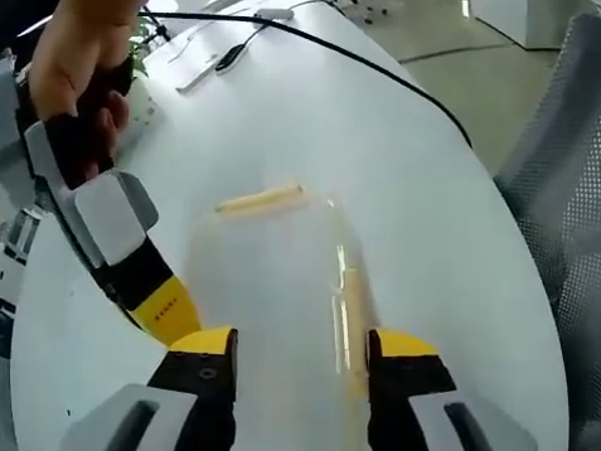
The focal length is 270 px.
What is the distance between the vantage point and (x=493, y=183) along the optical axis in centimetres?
19.0

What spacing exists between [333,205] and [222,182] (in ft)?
0.47

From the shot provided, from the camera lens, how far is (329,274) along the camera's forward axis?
207 millimetres

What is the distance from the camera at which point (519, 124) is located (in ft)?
3.31

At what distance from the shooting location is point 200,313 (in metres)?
0.23

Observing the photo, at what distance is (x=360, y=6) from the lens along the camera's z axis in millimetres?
2280

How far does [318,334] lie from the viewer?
0.19 metres

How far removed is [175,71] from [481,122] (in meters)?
1.44

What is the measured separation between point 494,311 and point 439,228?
81mm

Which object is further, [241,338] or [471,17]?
[471,17]

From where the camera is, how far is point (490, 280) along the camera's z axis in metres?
0.16

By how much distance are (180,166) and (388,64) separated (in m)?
0.34

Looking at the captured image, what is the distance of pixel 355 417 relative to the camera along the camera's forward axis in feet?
0.48

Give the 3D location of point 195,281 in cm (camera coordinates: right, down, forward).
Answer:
(-10.4, 5.7, 24.8)

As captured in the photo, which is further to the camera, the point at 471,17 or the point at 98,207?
the point at 471,17

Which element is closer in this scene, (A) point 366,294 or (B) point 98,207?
(B) point 98,207

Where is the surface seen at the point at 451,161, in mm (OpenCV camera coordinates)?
(141, -57, 215)

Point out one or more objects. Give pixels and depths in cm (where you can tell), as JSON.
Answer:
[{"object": "black cable", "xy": [337, 48]}, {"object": "white table", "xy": [435, 185], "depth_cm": 21.0}, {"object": "clear plastic food container", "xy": [285, 299]}]
